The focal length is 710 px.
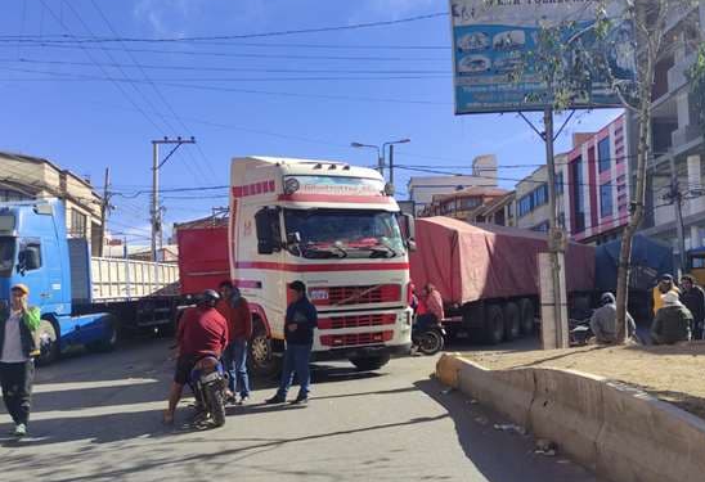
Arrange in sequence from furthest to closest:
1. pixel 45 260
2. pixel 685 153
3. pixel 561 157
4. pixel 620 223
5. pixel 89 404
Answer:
1. pixel 561 157
2. pixel 620 223
3. pixel 685 153
4. pixel 45 260
5. pixel 89 404

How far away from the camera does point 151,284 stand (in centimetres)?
2421

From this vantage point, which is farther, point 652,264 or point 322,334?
point 652,264

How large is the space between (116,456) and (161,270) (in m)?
19.5

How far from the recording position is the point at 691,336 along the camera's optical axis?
471 inches

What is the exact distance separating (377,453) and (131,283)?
55.3 feet

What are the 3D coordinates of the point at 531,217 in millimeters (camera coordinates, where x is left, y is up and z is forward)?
(-14073, 1789, 55760)

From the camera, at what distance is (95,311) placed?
18583 mm

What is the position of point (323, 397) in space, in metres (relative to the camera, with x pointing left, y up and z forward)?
(0.42, -2.26, 10.08)

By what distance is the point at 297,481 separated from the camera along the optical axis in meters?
5.75

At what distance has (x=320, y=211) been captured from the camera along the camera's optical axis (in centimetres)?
1139

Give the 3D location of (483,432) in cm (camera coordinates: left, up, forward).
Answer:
(-141, -207, 754)

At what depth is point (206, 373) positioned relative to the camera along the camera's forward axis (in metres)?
7.94

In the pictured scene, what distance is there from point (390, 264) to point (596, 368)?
415 centimetres

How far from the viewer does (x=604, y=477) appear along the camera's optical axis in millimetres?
5553

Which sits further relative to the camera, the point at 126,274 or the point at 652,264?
the point at 652,264

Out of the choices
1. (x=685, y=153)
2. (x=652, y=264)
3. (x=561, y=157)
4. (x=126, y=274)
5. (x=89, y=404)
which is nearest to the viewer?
(x=89, y=404)

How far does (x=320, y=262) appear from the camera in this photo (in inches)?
429

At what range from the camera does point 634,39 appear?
1006cm

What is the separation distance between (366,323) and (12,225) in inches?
327

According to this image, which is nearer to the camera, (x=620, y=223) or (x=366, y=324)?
(x=366, y=324)

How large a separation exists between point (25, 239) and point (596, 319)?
11.5m

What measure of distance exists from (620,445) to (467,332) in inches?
514
